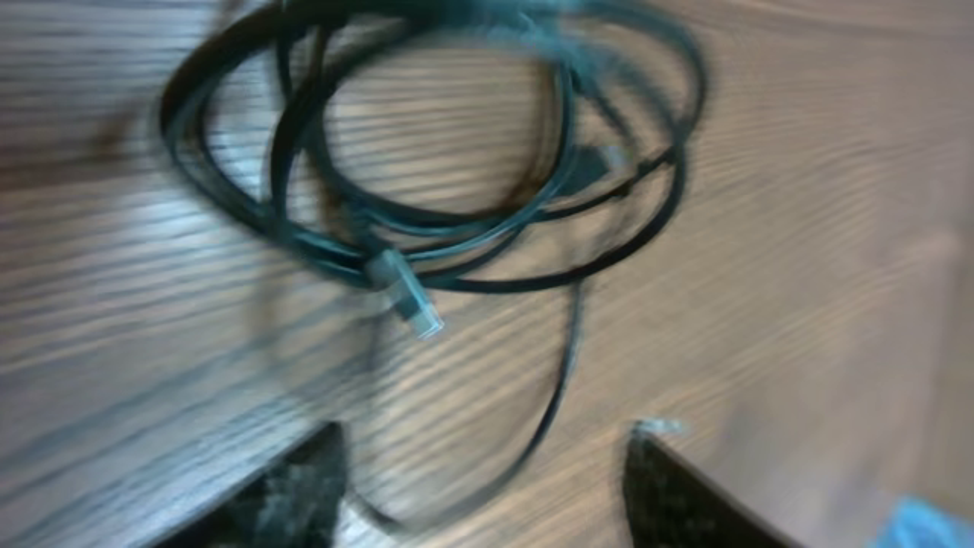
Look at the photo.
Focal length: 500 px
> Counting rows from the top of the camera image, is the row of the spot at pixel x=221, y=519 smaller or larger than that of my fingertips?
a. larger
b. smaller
a
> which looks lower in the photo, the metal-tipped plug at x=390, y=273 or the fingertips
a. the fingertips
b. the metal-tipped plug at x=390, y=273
a
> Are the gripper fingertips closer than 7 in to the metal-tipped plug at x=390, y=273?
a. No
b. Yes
b
